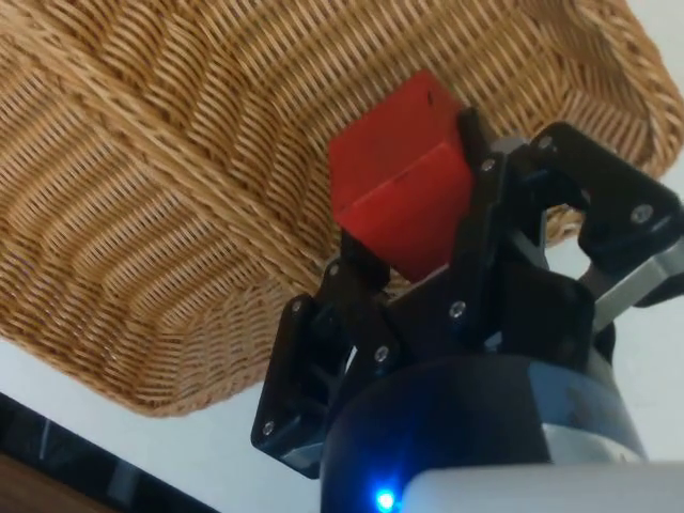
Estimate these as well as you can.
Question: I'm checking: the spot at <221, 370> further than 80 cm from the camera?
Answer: no

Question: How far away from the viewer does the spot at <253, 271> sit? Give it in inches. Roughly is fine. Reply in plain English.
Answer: Looking through the camera, the spot at <253, 271> is about 17 in away.

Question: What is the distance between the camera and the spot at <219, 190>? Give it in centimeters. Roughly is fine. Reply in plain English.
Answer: The spot at <219, 190> appears at a camera distance of 31 cm.

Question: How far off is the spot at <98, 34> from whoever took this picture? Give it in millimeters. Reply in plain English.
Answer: From the viewpoint of this photo, the spot at <98, 34> is 278 mm away.

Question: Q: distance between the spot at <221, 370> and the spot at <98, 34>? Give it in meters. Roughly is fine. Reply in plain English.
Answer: The direct distance between the spot at <221, 370> and the spot at <98, 34> works out to 0.24 m.

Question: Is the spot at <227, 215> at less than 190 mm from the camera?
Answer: no

